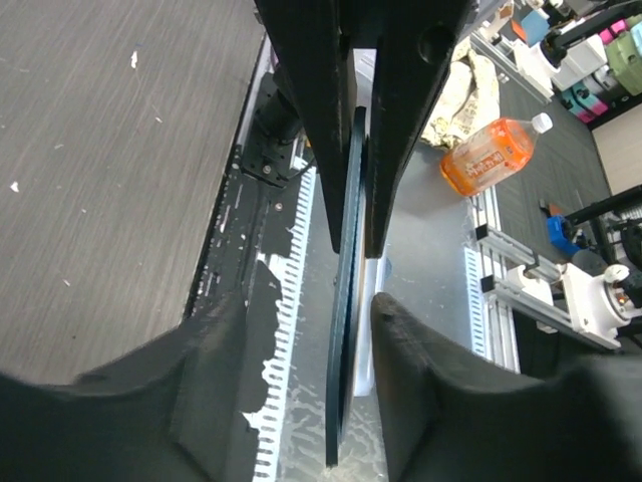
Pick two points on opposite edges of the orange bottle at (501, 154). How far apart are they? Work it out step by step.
Actual size ≈ 9.9 cm
Edges: (484, 128), (514, 173)
Size in pixels = √((514 - 484)² + (173 - 128)²) = 54 px
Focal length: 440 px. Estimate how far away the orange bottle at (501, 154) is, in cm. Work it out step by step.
Depth = focal length · actual size / size in pixels = 440 · 9.9 / 54 = 80.7 cm
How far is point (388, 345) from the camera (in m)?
0.10
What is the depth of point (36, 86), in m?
0.46
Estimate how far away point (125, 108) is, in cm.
51.5
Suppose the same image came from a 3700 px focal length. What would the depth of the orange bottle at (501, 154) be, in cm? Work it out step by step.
Depth = focal length · actual size / size in pixels = 3700 · 9.9 / 54 = 678.3 cm
